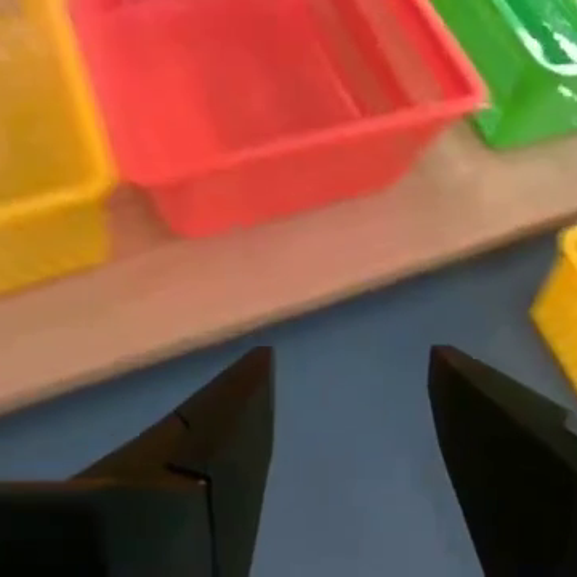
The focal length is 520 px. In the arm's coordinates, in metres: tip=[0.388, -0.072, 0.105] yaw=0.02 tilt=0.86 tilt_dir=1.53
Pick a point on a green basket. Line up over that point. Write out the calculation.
Green basket: at (560, 45)
Going straight down, the gripper lands at: (325, 464)
Offset right in the image ≈ 0.121 m
Offset up in the image ≈ 0.208 m
Image right, in the arm's axes = (cos(yaw), sin(yaw)) = (cos(0.02), sin(0.02)) = (1.000, 0.020)
Image up, in the arm's axes = (-sin(yaw), cos(yaw)) = (-0.020, 1.000)
Move = offset right × image right + offset up × image up = 0.121 × (1.000, 0.020) + 0.208 × (-0.020, 1.000) = (0.117, 0.210) m
Target = tip + move = (0.388, -0.072) + (0.117, 0.210) = (0.505, 0.138) m
Length of the move = √(0.117² + 0.210²) = 0.240 m
Lined up to begin with (within 0.02 m)? 0.240 ≥ 0.02, so no
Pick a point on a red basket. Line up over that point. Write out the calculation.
Red basket: at (278, 101)
Going straight down, the gripper lands at: (325, 464)
Offset right in the image ≈ -0.025 m
Offset up in the image ≈ 0.157 m
Image right, in the arm's axes = (cos(yaw), sin(yaw)) = (cos(0.02), sin(0.02)) = (1.000, 0.020)
Image up, in the arm's axes = (-sin(yaw), cos(yaw)) = (-0.020, 1.000)
Move = offset right × image right + offset up × image up = -0.025 × (1.000, 0.020) + 0.157 × (-0.020, 1.000) = (-0.028, 0.157) m
Target = tip + move = (0.388, -0.072) + (-0.028, 0.157) = (0.360, 0.085) m
Length of the move = √((-0.028)² + 0.157²) = 0.159 m
Lined up to begin with (within 0.02 m)? 0.159 ≥ 0.02, so no
